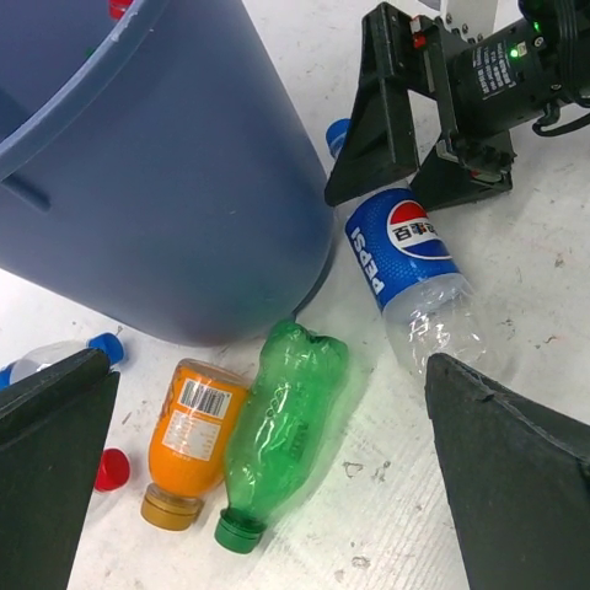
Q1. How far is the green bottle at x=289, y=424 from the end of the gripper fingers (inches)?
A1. Approximately 8.6 inches.

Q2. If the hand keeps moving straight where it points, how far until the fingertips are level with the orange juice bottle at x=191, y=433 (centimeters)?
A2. Approximately 8.2 centimeters.

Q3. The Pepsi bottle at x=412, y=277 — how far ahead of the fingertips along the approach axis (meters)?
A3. Estimated 0.154 meters.

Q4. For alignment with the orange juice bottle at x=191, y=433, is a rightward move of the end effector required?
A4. No.

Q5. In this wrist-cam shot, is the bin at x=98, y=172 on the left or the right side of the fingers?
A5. Left, I think.

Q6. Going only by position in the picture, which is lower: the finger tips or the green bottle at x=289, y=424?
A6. In the picture, the green bottle at x=289, y=424 appears lower than the finger tips.

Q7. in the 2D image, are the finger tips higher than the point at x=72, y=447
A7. Yes.

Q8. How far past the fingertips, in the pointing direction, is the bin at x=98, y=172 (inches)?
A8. About 4.3 inches.

